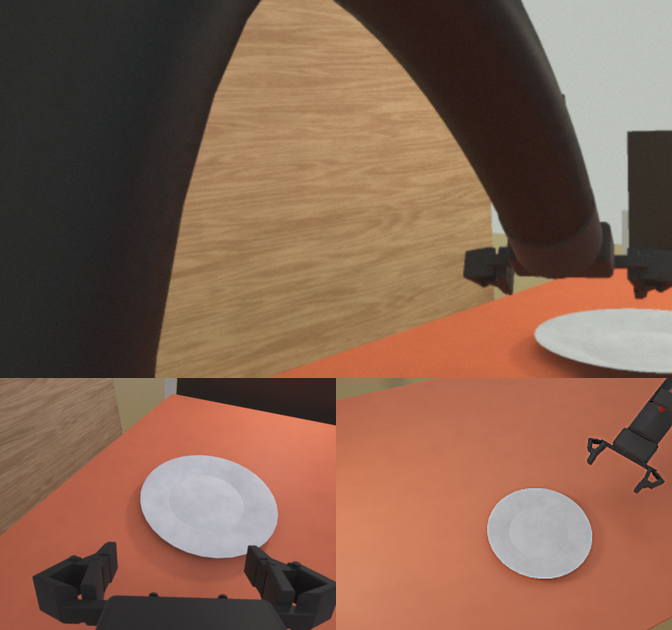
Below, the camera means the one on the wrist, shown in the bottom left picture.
Q: Along the approach direction, how far is the plate at pixel (x=208, y=506) past the fingertips (mm)? Number only.
A: 171
Q: If the jaws kept going straight ahead, would they pass within 33 mm of the plate at pixel (x=208, y=506)?
A: No.
